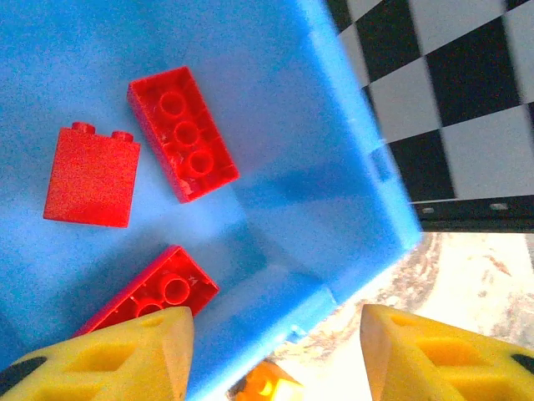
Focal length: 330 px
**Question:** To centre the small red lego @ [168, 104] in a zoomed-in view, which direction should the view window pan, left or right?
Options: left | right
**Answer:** left

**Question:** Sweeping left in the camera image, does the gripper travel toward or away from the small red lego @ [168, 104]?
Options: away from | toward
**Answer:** toward

